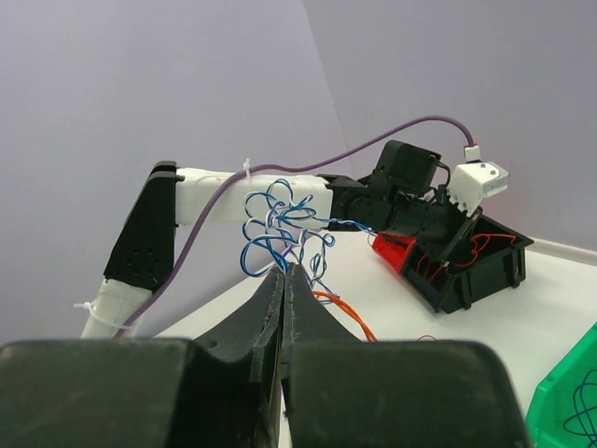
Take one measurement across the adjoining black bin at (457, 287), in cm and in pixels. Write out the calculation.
Real span ≈ 18.8 cm
Opposite edges: (415, 289), (528, 238)
Span in pixels = sqrt((528 - 415)^2 + (289 - 238)^2) = 124 px
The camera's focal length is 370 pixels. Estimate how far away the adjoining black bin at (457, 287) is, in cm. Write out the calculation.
Distance from the camera = focal length * real span / span in pixels = 370 * 18.8 / 124 = 56.1 cm
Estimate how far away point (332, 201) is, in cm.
43.4
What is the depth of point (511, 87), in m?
0.588
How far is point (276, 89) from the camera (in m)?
0.855
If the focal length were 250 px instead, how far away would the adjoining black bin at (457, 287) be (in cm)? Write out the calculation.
Distance from the camera = focal length * real span / span in pixels = 250 * 18.8 / 124 = 37.9 cm
